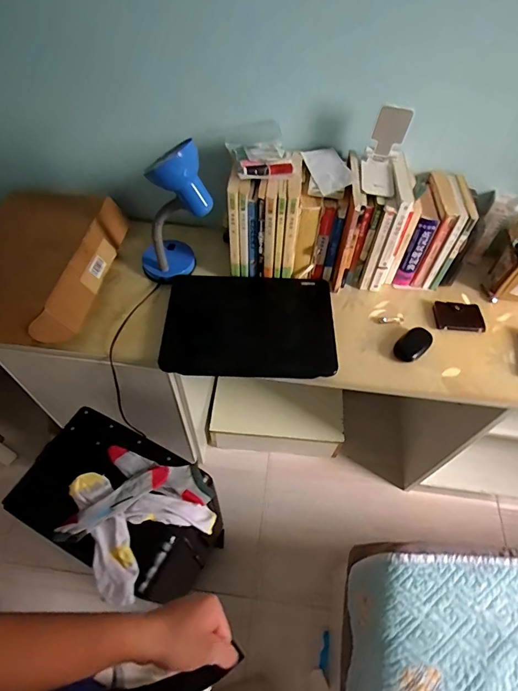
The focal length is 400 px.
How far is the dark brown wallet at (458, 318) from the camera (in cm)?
90.2
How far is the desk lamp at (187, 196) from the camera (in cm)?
82.4
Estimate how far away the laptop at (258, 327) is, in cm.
86.0
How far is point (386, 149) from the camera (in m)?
0.721
